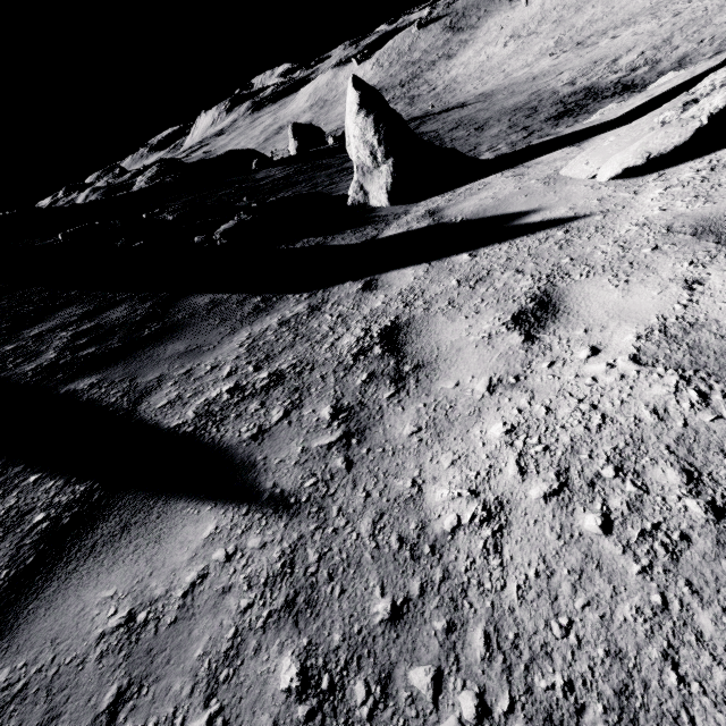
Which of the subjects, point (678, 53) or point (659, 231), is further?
point (678, 53)

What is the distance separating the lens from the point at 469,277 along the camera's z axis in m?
3.28

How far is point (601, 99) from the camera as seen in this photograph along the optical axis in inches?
606

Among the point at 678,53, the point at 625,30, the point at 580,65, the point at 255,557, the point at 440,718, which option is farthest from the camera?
the point at 625,30

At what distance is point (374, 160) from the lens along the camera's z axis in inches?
315

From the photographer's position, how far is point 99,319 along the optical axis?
16.4ft

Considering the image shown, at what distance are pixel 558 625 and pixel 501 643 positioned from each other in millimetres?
178

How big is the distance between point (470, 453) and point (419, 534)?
0.45 m

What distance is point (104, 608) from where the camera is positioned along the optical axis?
1.50 meters

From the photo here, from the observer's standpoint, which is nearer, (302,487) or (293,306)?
(302,487)

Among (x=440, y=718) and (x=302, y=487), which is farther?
(x=302, y=487)

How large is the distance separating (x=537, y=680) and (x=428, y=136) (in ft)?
77.3

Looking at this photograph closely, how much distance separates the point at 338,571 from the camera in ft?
4.64

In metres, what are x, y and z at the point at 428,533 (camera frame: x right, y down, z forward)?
(0.26, 0.69, 1.46)

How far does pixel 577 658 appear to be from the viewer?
1.02 m

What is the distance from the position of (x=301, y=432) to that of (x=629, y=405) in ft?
5.43

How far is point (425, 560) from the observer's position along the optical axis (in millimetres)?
1377

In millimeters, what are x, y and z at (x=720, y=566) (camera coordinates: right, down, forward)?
(1023, 582, 1037)

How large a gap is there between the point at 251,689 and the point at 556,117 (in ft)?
64.1

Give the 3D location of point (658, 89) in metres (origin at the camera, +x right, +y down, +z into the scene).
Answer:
(6.80, -6.30, 8.35)

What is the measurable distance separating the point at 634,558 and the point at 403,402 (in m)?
1.27

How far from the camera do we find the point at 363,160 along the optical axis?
27.0 ft

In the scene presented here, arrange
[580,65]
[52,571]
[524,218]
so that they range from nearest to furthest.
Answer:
[52,571], [524,218], [580,65]
